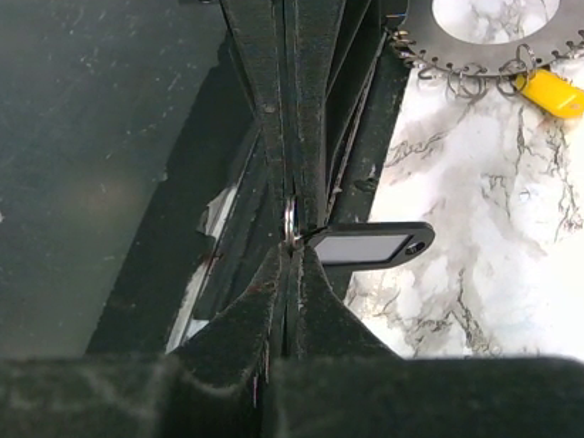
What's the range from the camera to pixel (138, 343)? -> 0.349 m.
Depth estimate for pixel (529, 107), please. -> 0.335 m.
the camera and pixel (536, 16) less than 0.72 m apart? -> Yes.
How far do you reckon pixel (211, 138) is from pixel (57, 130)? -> 0.143 m.
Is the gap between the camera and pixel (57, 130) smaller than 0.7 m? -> Yes.
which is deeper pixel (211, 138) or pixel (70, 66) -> Pixel (70, 66).
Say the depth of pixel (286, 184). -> 0.145 m.
